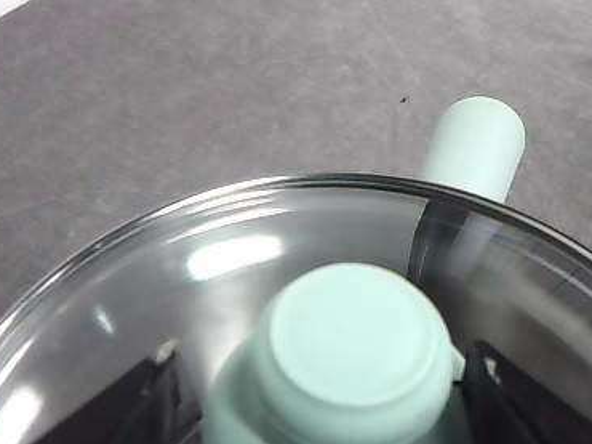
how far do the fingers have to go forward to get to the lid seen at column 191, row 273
6 centimeters forward.

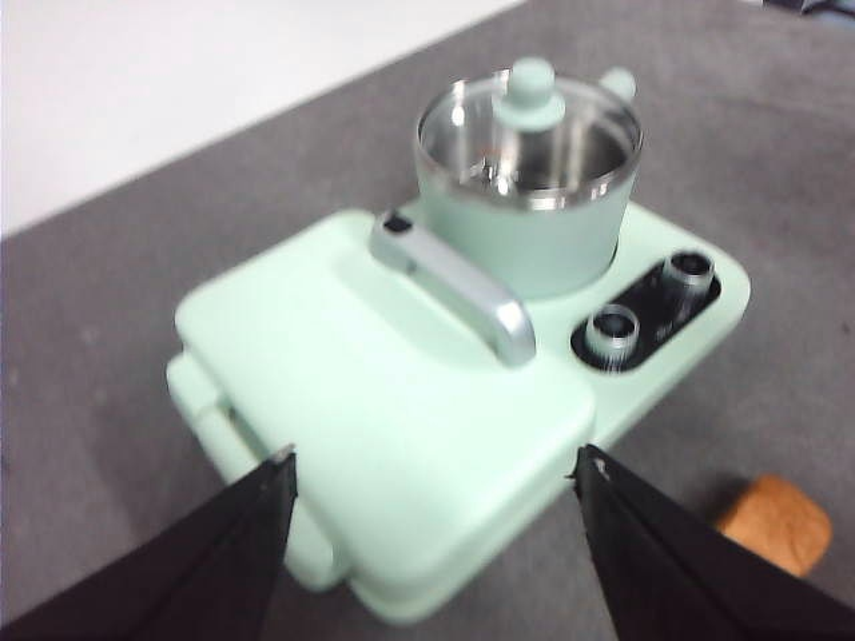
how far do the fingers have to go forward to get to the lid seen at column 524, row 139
33 centimeters forward.

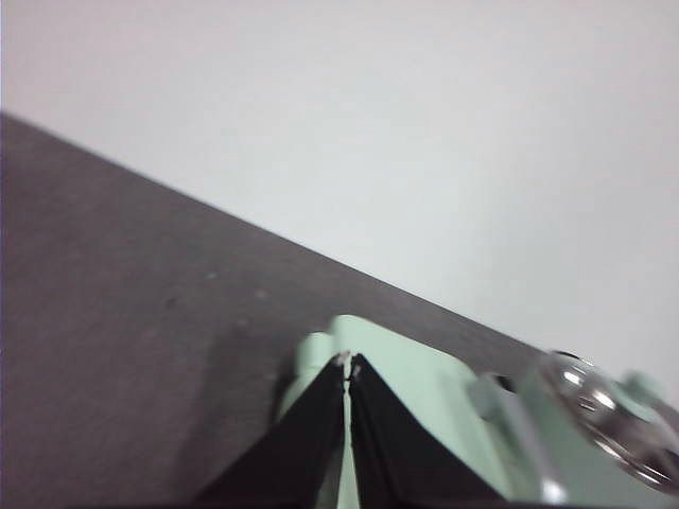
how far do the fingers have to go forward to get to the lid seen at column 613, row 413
25 centimeters forward.

